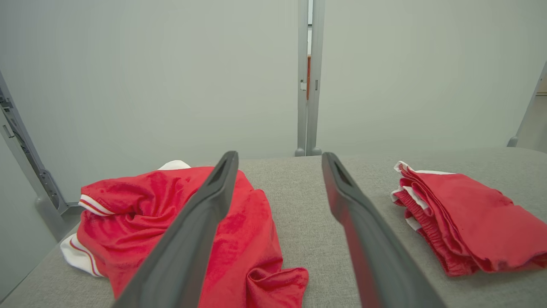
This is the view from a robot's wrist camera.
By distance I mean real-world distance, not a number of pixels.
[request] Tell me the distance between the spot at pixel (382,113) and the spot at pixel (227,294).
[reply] Approx. 802 millimetres
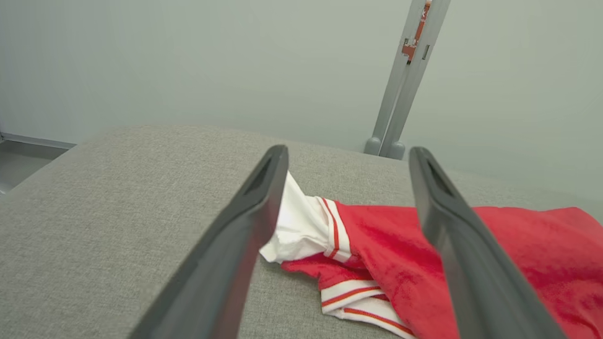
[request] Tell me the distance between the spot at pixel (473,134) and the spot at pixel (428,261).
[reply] Approx. 617 millimetres
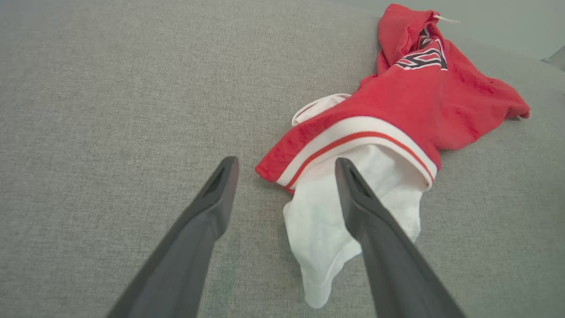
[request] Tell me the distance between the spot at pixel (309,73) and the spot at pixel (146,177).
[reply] Approx. 187 millimetres
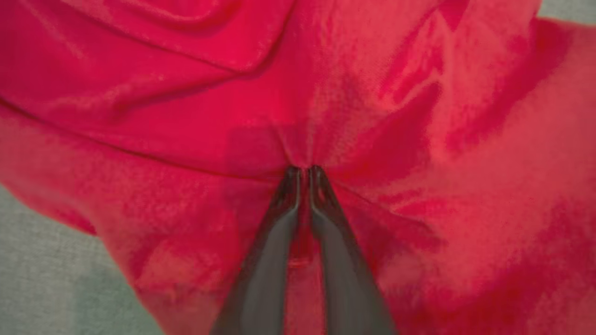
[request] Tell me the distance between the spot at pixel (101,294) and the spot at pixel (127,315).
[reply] Approx. 13 millimetres
